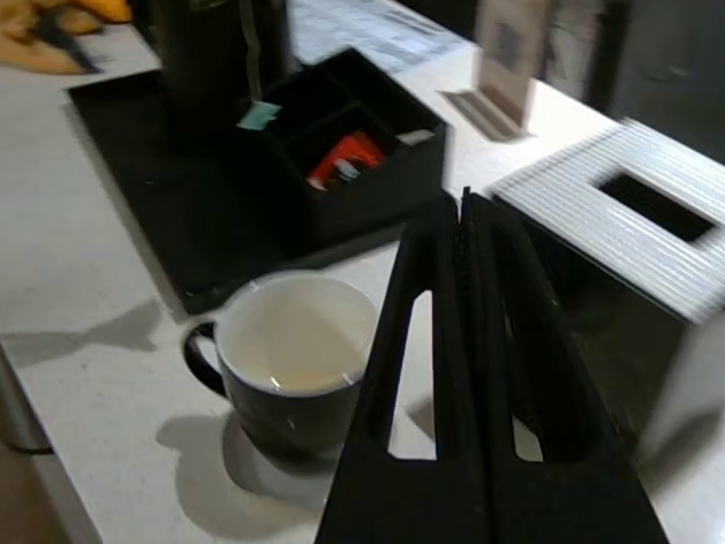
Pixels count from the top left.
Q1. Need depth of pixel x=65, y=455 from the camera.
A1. 46.8 centimeters

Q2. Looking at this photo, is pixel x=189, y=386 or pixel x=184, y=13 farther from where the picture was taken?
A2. pixel x=184, y=13

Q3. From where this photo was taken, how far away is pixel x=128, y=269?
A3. 59.5 centimeters

